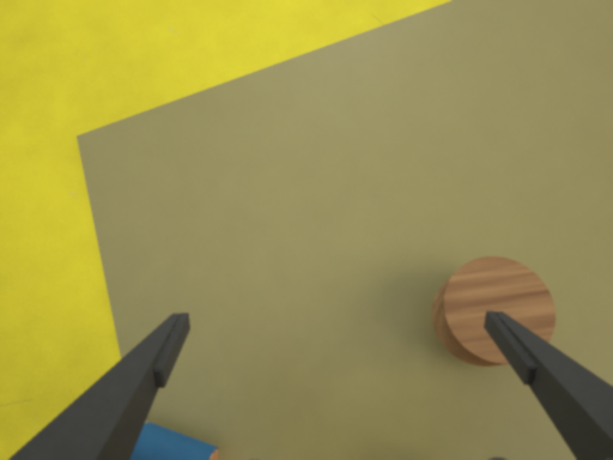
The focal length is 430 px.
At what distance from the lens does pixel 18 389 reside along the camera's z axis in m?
0.18

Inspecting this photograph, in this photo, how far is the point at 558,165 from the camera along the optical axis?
191mm

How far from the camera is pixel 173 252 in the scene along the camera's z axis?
193 millimetres

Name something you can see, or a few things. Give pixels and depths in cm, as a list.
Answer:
- battery [170, 446]: 15.4 cm
- cylinder [490, 294]: 15.2 cm

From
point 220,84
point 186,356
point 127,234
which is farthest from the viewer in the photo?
point 220,84

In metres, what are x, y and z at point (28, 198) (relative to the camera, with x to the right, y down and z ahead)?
(-0.136, -0.016, 0.211)

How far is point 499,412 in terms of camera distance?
160 mm

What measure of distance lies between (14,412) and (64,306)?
1.78 inches

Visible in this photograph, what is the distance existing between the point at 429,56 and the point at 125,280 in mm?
182

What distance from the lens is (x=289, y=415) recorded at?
0.545ft

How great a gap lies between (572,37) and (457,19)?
2.21 inches

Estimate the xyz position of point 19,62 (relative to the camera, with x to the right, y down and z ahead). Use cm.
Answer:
(-16.1, -9.4, 24.1)

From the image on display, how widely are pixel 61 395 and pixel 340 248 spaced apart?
0.429 ft

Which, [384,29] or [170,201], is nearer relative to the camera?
[170,201]

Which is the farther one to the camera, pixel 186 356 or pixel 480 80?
pixel 480 80

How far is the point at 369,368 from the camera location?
0.17 m

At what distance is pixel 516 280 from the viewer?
0.15 meters

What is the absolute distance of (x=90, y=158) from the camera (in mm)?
214
